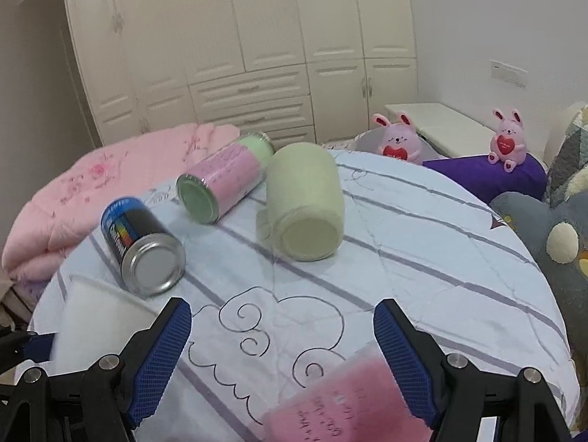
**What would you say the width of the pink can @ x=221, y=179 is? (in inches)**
I'd say 2.5 in.

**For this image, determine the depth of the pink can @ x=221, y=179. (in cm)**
31.6 cm.

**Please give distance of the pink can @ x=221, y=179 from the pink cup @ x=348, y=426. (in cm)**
I get 27.2 cm.

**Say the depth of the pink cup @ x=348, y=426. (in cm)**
Roughly 9.6 cm from the viewpoint.

